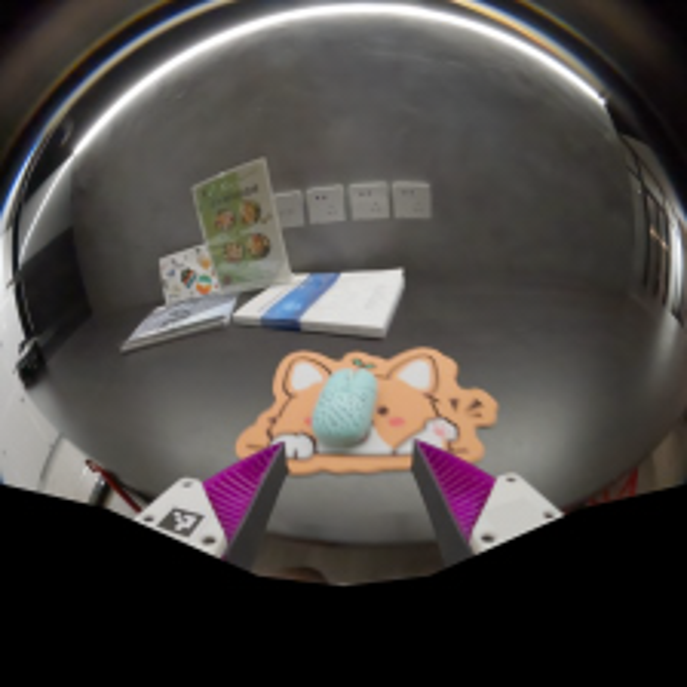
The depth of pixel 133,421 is 29 centimetres.
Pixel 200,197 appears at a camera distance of 52 centimetres.
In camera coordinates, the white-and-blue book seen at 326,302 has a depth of 49 centimetres.
